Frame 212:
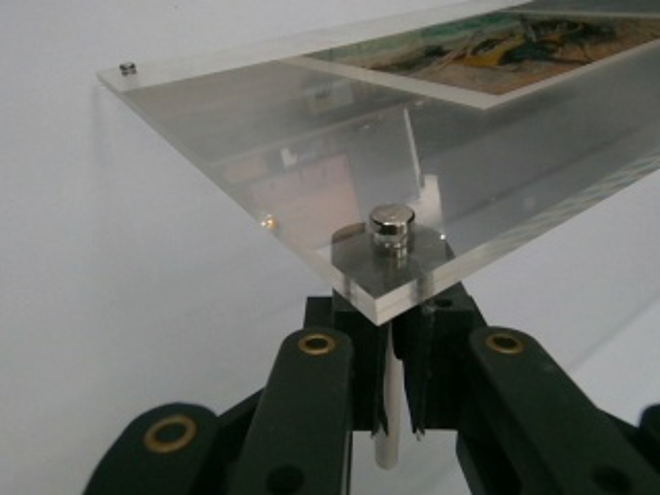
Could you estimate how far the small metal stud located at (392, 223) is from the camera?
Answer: 3.3 inches
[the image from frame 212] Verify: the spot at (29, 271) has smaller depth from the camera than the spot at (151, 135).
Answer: yep
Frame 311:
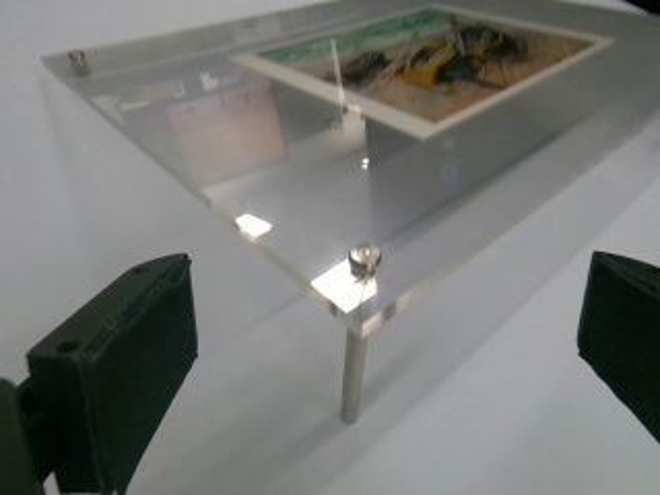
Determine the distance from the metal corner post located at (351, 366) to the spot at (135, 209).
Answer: 4.7 inches
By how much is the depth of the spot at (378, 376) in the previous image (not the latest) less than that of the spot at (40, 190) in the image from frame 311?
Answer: 4.4 inches
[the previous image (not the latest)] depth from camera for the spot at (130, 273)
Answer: 6.5 inches
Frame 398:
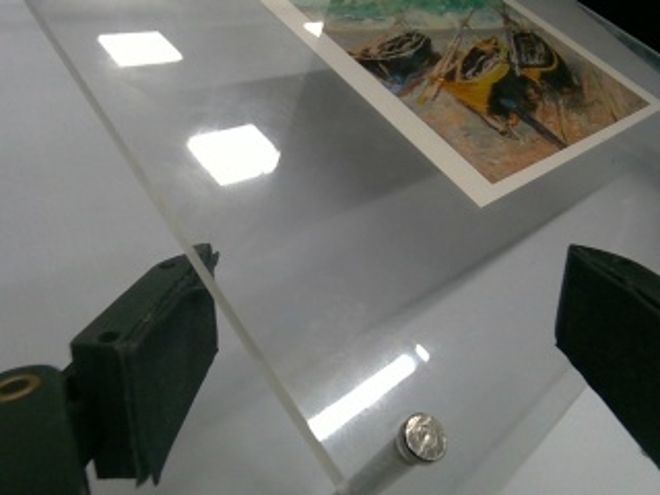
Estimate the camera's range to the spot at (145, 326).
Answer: 2.6 inches
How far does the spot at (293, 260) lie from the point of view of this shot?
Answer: 6.7 inches
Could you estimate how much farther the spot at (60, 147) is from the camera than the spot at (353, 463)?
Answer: 1.4 inches
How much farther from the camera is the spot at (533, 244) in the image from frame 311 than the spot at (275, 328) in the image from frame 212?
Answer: 2.5 inches
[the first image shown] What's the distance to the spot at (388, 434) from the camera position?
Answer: 3.5 inches
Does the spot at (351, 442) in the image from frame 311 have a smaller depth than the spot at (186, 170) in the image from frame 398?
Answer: yep
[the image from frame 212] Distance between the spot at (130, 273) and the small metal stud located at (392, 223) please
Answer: 4.7 inches
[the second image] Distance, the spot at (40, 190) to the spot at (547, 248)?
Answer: 9.2 inches
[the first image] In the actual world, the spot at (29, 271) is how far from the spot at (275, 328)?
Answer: 3.6 inches
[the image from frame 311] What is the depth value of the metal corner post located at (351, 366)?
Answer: 5.3 inches
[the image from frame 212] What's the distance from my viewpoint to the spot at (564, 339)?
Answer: 6.3 inches
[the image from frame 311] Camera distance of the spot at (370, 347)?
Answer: 6.7 inches
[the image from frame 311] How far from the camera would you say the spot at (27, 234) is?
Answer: 7.1 inches
